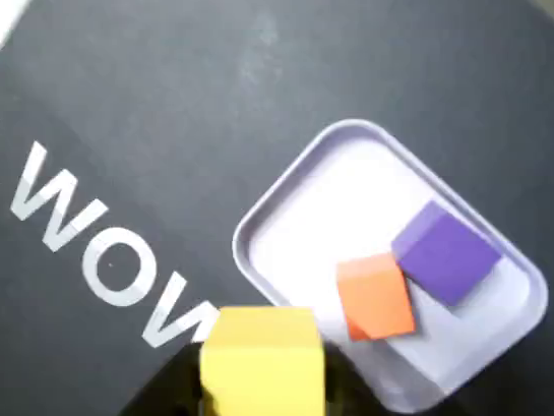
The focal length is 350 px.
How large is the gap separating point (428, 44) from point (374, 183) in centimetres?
6.3

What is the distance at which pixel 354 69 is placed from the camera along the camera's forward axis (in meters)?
0.16

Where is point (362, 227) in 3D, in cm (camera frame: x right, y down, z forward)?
(3.9, 0.9, 16.1)

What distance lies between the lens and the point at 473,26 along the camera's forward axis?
0.495 ft

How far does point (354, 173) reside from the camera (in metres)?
0.16

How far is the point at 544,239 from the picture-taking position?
0.15m

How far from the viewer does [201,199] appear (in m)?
0.17

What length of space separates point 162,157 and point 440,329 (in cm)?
15.5

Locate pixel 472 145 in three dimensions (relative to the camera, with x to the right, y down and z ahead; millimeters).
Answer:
(85, -27, 156)

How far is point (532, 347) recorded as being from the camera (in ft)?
0.52

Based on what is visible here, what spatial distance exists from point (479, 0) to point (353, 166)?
0.279 ft

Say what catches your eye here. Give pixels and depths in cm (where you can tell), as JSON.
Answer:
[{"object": "pale lavender-white shallow dish", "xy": [284, 210], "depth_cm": 16.5}, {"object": "matte orange cube", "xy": [375, 295], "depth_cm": 13.9}, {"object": "matte yellow cube", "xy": [260, 377]}]

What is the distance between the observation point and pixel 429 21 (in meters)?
0.15

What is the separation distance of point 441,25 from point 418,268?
0.10 m

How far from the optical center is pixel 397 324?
5.47 inches
